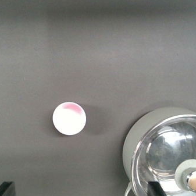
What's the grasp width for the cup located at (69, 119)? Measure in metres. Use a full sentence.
The cup located at (69, 119) measures 0.082 metres across.
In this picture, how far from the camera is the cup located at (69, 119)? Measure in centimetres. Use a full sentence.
From the lens, the cup located at (69, 119) is about 56.7 centimetres away.
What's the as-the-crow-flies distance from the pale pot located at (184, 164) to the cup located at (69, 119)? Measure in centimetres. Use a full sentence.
distance from the pale pot located at (184, 164) to the cup located at (69, 119) is roughly 28.2 centimetres
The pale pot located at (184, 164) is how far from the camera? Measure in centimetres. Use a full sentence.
The pale pot located at (184, 164) sits 44.9 centimetres from the camera.
